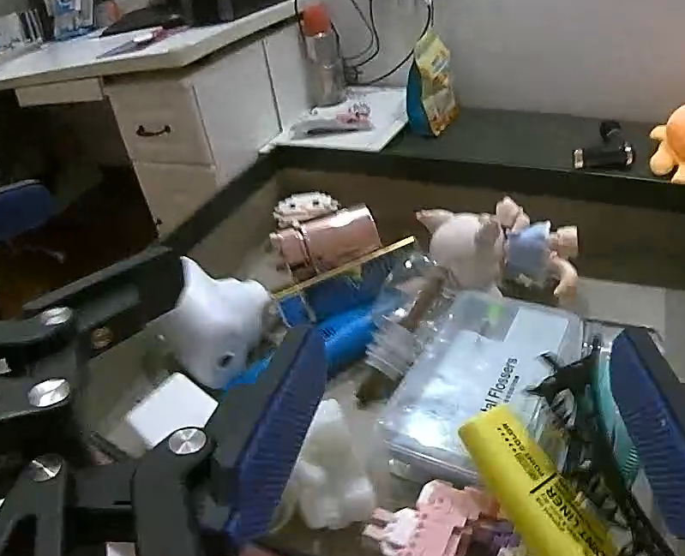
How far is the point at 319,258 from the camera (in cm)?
26.7

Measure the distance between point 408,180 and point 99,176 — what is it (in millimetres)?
2344

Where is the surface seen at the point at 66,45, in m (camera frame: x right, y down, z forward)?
(-1.021, -0.746, 1.555)

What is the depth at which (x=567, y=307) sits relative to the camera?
0.26 metres

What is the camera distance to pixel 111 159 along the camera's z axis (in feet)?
7.54

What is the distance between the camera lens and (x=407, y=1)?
45.37 inches

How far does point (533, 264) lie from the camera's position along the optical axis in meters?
0.25

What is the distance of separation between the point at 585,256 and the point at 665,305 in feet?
0.18

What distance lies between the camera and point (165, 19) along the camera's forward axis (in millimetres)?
1257

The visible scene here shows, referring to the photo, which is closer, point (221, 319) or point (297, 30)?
point (221, 319)

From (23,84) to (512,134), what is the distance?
1389 millimetres

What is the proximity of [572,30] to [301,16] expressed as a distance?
0.66 meters

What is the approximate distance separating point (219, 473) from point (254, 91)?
1.16m

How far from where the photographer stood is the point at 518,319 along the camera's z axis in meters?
0.21

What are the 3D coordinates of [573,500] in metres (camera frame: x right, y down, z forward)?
(0.066, 0.071, 0.142)

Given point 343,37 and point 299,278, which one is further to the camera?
point 343,37

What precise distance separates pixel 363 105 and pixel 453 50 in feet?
0.89

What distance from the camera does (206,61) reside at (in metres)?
1.00

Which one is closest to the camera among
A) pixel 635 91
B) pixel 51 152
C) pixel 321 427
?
pixel 321 427

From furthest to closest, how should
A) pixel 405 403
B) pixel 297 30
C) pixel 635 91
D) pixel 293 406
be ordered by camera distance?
pixel 297 30, pixel 635 91, pixel 405 403, pixel 293 406

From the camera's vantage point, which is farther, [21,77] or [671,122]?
[21,77]

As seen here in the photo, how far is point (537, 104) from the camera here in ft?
3.85

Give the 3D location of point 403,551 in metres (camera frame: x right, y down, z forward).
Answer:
(0.015, 0.090, 0.156)
